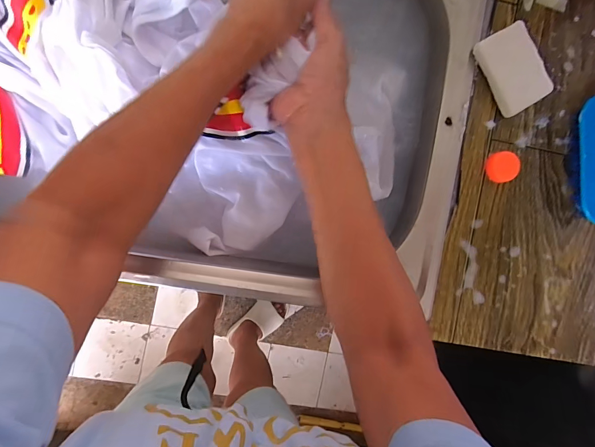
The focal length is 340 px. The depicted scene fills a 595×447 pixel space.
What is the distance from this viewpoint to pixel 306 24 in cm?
32.4

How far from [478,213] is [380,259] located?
5.61 inches

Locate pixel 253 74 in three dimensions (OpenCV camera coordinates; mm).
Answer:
(-41, -141, 333)

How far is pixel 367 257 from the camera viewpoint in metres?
0.292

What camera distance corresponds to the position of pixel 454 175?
0.350 meters

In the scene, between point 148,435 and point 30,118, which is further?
point 30,118

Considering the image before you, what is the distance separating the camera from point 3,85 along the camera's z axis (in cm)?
34.5

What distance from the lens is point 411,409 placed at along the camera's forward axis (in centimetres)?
23.4

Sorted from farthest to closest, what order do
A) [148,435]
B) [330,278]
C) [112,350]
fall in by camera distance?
[112,350] → [330,278] → [148,435]

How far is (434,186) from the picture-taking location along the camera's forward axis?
353 millimetres

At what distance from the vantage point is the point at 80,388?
43.91 inches

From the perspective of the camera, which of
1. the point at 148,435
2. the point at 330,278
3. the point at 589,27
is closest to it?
the point at 148,435

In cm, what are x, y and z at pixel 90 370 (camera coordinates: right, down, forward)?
(-65.7, 47.0, 111.1)

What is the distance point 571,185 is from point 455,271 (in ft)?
0.500

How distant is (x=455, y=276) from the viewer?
1.172ft

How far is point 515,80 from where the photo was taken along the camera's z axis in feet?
1.113

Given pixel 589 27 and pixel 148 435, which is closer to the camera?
pixel 148 435

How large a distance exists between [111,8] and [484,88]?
37.7 cm

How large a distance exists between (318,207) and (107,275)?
6.81 inches

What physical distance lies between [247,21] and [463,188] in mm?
258

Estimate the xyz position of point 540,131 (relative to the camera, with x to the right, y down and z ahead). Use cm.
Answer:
(25.7, -9.6, 35.7)

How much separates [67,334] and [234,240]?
0.200 metres
